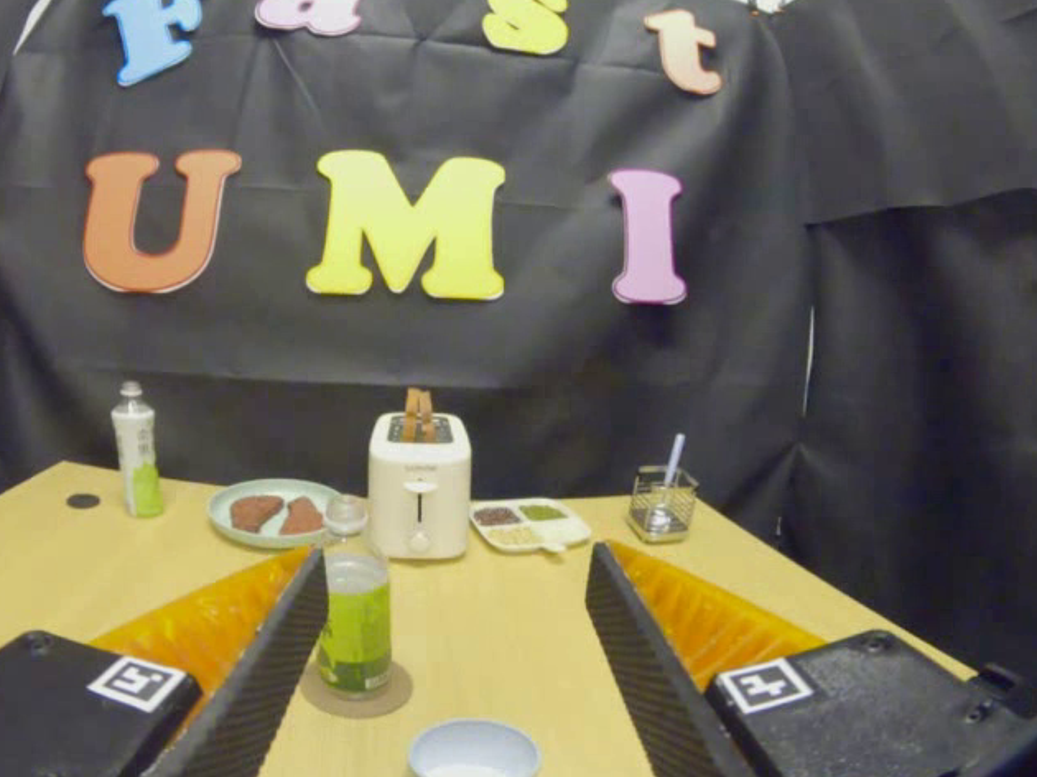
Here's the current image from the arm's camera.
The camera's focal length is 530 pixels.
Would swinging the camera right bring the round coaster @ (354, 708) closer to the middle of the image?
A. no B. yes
A
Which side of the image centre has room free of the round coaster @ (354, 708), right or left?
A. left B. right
B
